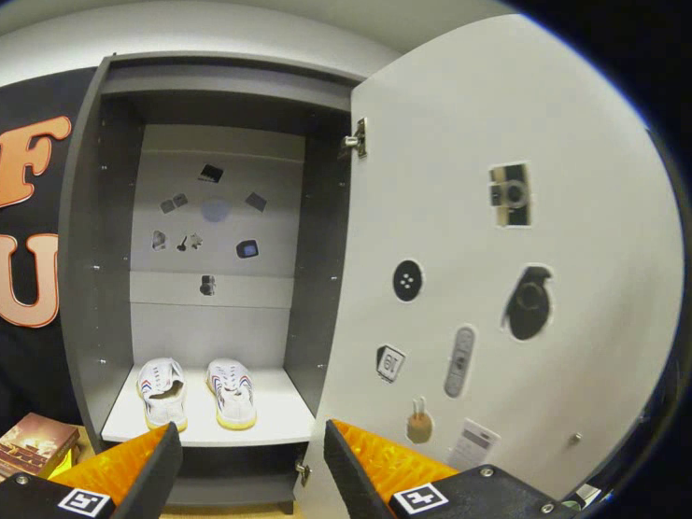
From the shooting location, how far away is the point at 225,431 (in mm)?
345

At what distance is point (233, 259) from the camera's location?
0.587 meters

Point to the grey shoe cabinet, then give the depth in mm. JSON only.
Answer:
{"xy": [98, 261], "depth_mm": 311}

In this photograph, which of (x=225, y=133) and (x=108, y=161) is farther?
(x=225, y=133)

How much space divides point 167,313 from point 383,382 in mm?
465

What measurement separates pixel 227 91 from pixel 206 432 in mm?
546

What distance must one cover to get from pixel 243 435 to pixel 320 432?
113 mm

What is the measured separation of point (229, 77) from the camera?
1.058 feet

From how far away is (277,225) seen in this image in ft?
2.061

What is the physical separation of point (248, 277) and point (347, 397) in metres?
0.370

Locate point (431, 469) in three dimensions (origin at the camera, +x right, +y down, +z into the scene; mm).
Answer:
(40, 85, 86)

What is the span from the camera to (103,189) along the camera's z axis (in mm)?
310

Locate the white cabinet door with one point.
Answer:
[490,261]

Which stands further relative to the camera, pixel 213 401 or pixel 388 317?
pixel 213 401

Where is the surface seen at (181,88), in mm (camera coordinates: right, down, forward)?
(-182, -268, 297)

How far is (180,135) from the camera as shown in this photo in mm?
530

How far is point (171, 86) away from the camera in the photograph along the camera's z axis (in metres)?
0.289

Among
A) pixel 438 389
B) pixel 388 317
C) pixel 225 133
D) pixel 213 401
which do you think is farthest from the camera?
pixel 225 133

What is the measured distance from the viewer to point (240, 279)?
1.930 ft
